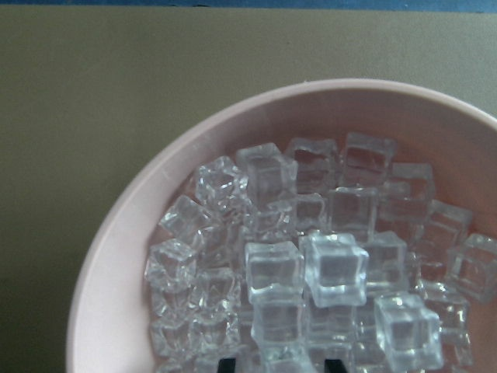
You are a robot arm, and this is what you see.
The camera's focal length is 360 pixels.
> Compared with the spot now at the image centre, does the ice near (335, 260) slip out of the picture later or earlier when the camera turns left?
Earlier
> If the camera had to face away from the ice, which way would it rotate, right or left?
Left
